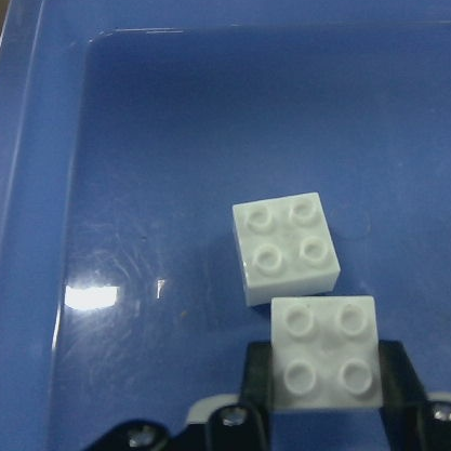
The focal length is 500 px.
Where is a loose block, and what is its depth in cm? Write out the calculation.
Pixel: (283, 249)
Opposite edges: (240, 256), (331, 239)
Span in pixels = sqrt((331 - 240)^2 + (256 - 239)^2) = 93 px
Real span ≈ 3.2 cm
Distance = focal length * real span / span in pixels = 500 * 3.2 / 93 = 17.2 cm
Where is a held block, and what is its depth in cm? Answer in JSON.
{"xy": [326, 353], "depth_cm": 14.5}
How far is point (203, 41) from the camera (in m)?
0.249
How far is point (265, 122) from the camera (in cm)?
22.5
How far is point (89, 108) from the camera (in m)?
0.222
